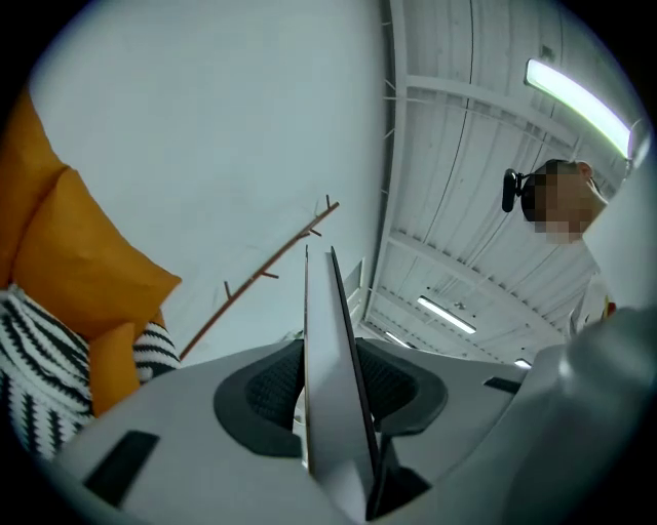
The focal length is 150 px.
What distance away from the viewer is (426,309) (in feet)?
9.282

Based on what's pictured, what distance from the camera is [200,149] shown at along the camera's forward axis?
461 millimetres

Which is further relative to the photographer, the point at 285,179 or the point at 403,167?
the point at 403,167

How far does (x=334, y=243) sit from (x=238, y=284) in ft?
3.277

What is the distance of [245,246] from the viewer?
87.1 centimetres

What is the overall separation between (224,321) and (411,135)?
2.452 meters

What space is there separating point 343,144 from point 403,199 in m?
1.172

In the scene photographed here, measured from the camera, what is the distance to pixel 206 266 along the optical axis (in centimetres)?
71.9

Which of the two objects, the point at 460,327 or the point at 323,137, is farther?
the point at 460,327

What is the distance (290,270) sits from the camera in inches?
49.56

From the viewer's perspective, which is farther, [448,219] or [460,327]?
[460,327]

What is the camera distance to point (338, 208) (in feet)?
4.596

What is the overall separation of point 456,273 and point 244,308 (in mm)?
2504

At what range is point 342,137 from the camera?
1032mm

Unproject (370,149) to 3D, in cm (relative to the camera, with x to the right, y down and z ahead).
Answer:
(43.0, -117.0, 134.6)

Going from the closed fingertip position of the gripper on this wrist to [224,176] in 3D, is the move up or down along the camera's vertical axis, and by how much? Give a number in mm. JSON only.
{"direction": "up", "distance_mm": 468}

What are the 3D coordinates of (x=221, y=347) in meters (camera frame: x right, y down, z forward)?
(-0.844, 0.663, 1.005)

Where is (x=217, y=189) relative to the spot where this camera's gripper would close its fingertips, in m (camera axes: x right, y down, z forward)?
(-0.534, -0.409, 0.497)

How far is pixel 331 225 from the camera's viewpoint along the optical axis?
1436 mm

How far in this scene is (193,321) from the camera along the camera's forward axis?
2.474 feet

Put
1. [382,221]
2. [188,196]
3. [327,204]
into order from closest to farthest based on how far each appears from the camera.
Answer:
[188,196] → [327,204] → [382,221]

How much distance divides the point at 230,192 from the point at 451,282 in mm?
2796

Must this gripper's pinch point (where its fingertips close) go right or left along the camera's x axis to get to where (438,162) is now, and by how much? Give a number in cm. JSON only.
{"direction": "right", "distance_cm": 117.1}

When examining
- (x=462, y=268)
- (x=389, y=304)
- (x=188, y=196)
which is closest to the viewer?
(x=188, y=196)

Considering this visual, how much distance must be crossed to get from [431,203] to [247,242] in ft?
6.488

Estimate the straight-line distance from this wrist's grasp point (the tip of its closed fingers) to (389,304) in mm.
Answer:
3920

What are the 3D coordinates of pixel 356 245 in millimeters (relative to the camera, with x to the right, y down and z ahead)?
(383, -241, 2032)
